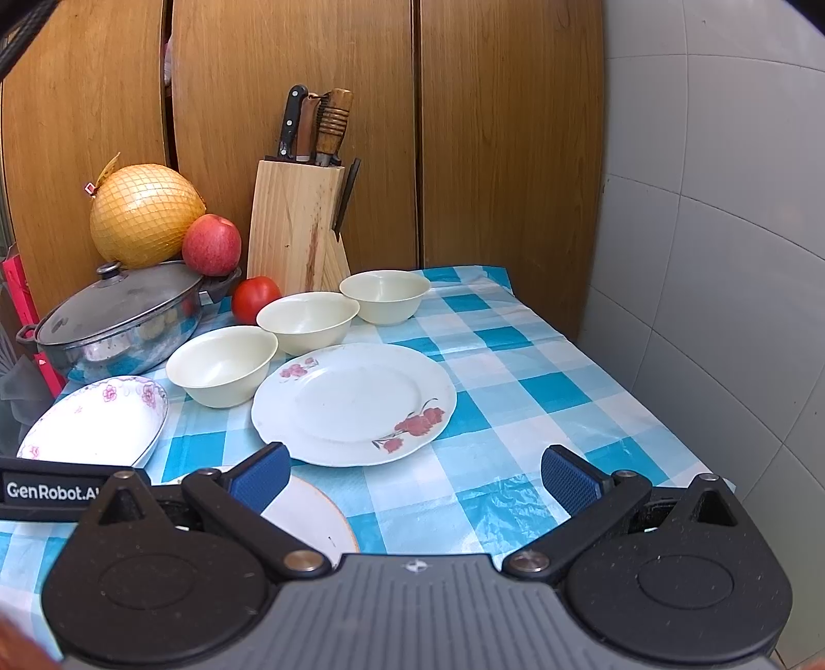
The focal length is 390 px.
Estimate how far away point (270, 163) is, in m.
0.418
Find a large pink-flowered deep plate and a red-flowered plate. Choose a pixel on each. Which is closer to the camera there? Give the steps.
Large pink-flowered deep plate: at (96, 423), depth ≈ 28.1 cm
Red-flowered plate: at (356, 402), depth ≈ 33.2 cm
Compare the depths: 28.1 < 33.2
Answer: large pink-flowered deep plate
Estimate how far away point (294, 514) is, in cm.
22.2
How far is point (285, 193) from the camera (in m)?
0.440
